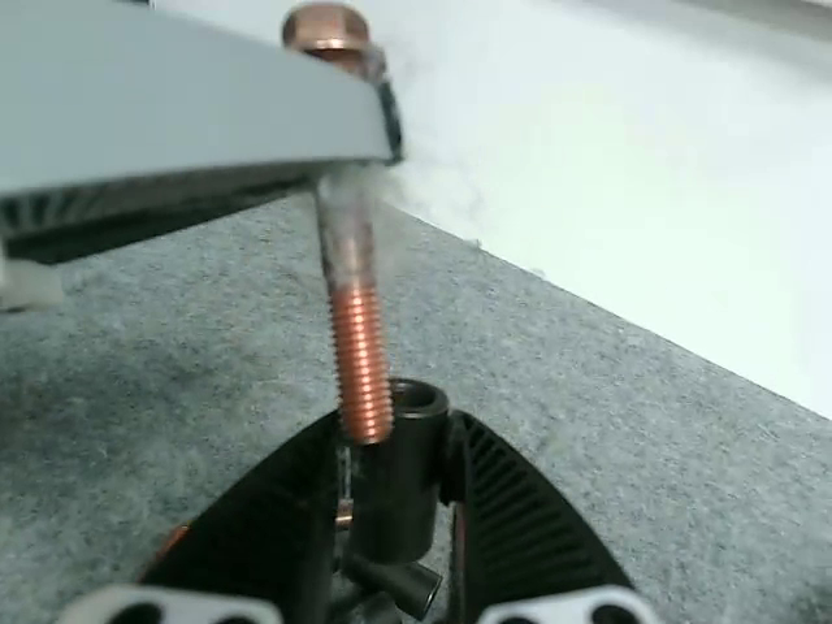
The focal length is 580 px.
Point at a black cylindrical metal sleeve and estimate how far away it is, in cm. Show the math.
Location: (397, 473)
Edge pixels: (386, 562), (407, 380)
Span in the image = √((407 − 386)² + (562 − 380)²) = 183 px
True span ≈ 3.9 cm
Depth = focal length × true span ÷ span in the image = 580 × 3.9 ÷ 183 = 12.4 cm
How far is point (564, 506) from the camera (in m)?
0.097
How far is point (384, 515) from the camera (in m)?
0.123
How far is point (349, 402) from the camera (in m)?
0.114
